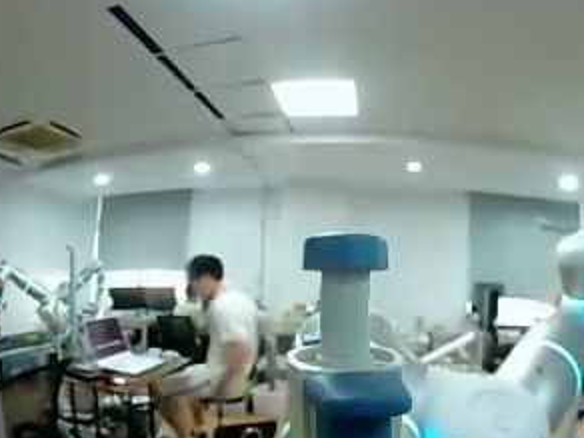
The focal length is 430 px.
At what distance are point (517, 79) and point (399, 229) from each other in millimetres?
2984

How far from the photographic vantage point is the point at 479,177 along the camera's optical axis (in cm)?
459.6

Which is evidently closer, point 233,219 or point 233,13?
point 233,13

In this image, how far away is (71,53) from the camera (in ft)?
7.656

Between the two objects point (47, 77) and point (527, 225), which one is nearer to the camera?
point (47, 77)

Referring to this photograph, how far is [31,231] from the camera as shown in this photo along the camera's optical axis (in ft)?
16.039

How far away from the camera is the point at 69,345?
247.9 centimetres

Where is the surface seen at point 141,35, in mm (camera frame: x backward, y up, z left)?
(-2280, 1143, 909)

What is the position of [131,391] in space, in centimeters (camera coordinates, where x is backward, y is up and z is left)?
(-169.3, -72.5, 74.1)

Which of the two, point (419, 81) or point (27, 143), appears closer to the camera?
point (419, 81)

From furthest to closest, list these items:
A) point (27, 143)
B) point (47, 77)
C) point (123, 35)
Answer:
point (27, 143), point (47, 77), point (123, 35)

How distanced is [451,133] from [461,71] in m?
1.187

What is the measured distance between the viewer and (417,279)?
5.139 m

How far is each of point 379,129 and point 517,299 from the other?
285.8 cm

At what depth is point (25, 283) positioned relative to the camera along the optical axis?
2302mm

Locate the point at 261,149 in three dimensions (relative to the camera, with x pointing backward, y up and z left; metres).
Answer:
(-4.218, 0.707, 0.314)

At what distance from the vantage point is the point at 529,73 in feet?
8.006

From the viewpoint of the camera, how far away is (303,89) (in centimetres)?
307.3

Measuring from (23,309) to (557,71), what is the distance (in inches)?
227.49

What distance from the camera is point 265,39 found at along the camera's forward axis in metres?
2.445

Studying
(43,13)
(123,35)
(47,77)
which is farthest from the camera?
(47,77)

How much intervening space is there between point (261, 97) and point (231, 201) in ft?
8.616

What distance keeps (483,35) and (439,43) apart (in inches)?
10.99
